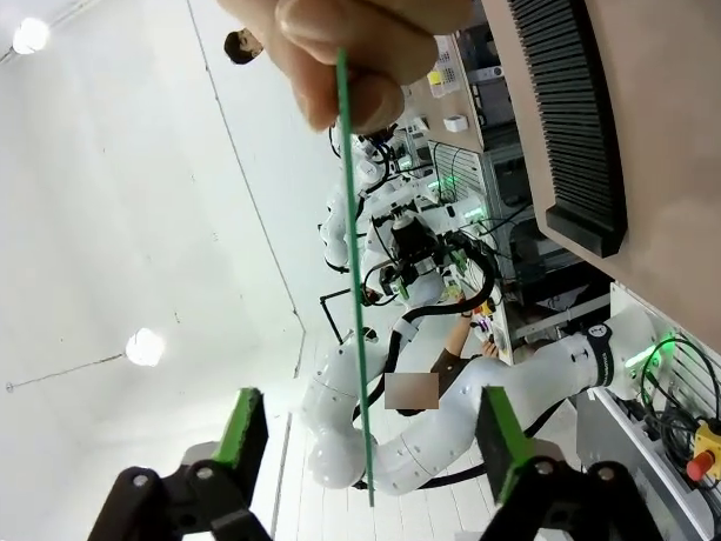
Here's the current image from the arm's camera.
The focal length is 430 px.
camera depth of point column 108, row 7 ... 3.96 m
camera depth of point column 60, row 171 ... 4.36 m
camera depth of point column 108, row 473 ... 3.61 m
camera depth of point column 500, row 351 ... 2.10 m
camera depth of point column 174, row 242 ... 5.12 m
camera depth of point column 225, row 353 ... 5.74 m
